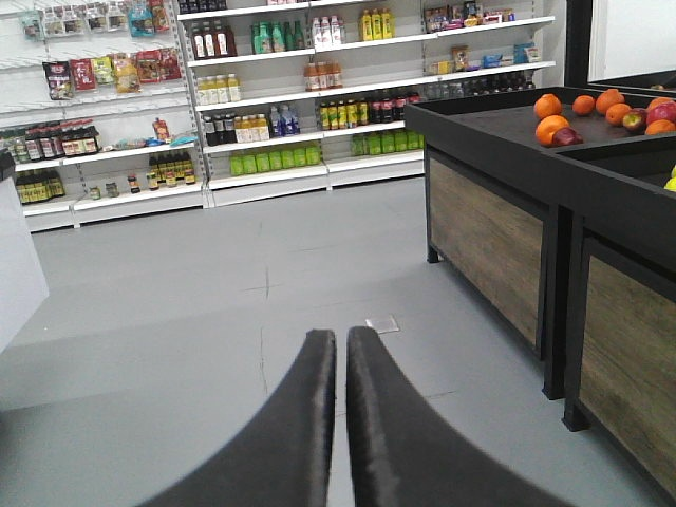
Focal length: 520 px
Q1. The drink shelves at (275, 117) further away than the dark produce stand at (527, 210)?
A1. yes

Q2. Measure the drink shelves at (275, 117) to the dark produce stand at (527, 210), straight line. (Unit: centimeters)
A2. roughly 280.5 cm

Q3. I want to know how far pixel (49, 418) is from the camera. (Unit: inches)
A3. roughly 67.8 in

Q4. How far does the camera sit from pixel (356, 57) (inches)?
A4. roughly 162.3 in

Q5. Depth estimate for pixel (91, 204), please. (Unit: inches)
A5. roughly 150.5 in

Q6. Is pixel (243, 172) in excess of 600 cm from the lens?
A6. no

